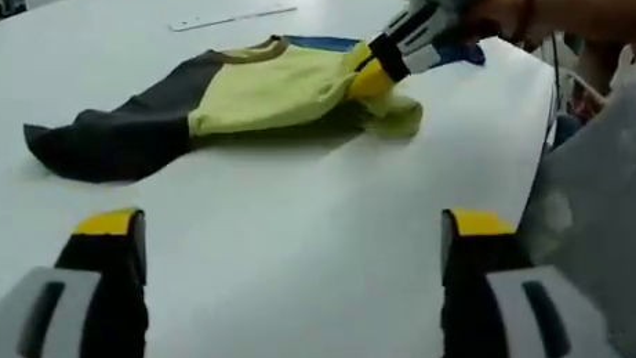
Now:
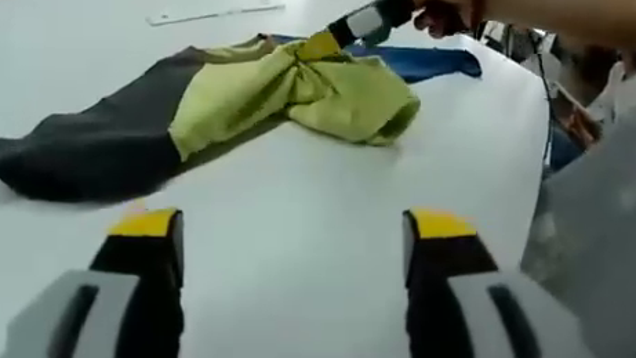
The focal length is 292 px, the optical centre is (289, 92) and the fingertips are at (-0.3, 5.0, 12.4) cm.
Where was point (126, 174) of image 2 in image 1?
[153, 162]
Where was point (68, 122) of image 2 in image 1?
[102, 117]
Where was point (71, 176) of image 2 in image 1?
[106, 160]
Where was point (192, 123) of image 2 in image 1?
[214, 118]
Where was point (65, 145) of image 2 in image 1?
[98, 133]
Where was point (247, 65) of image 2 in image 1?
[263, 64]
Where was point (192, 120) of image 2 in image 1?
[214, 115]
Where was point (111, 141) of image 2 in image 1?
[140, 132]
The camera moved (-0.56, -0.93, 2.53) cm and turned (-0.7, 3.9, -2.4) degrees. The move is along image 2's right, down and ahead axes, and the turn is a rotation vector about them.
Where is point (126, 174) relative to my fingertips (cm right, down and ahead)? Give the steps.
Same point in image 1: (153, 162)
Lens distortion: too large to triangulate
Depth by eye ≈ 18.3 cm
Right of the camera ≈ -12.0 cm
Down from the camera ≈ 6.0 cm
Offset = (right, down, depth) − fingertips = (-12.0, 6.0, 18.3) − (-0.3, 5.0, 12.4) = (-11.7, 1.0, 5.9) cm
Between the fingers? no
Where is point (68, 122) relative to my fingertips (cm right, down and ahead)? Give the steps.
Same point in image 1: (102, 117)
Lens distortion: too large to triangulate
Depth by eye ≈ 20.2 cm
Right of the camera ≈ -19.6 cm
Down from the camera ≈ 2.7 cm
Offset = (right, down, depth) − fingertips = (-19.6, 2.7, 20.2) − (-0.3, 5.0, 12.4) = (-19.3, -2.3, 7.8) cm
Between the fingers? no
